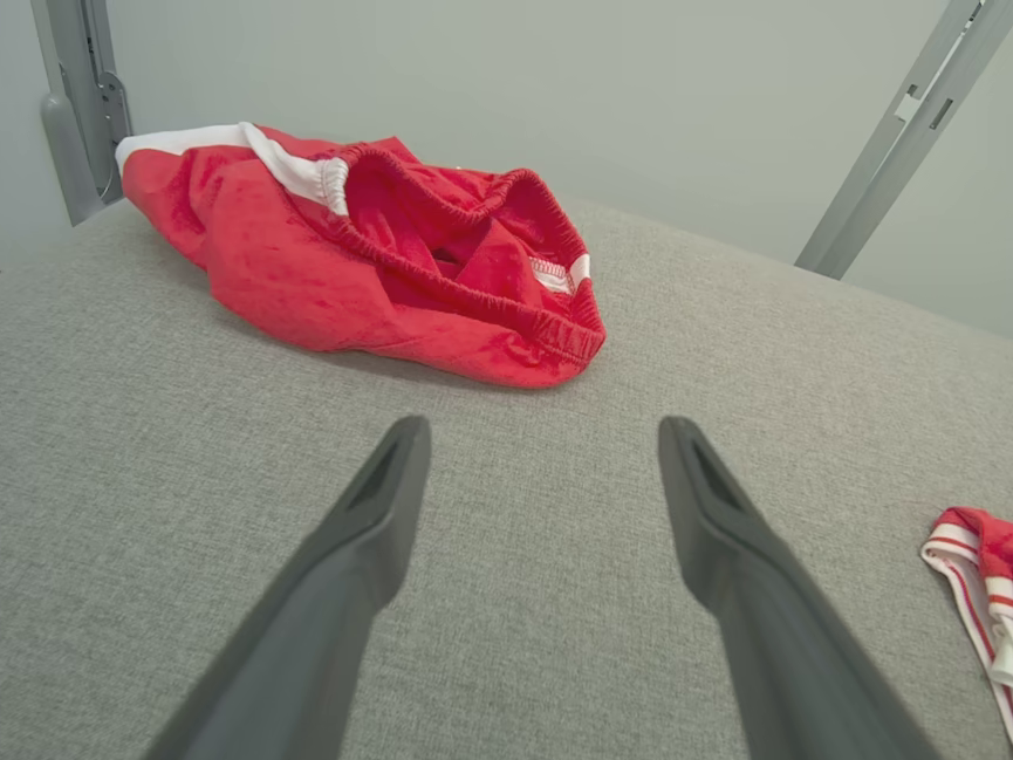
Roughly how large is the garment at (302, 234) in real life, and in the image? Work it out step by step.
Physical span ~ 23.2 cm
Opposite edges: (134, 204), (592, 287)
Span in the image = sqrt((592 - 134)**2 + (287 - 204)**2) = 465 px
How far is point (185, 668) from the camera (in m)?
0.17
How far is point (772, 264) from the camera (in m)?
0.48
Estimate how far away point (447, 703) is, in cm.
18.0
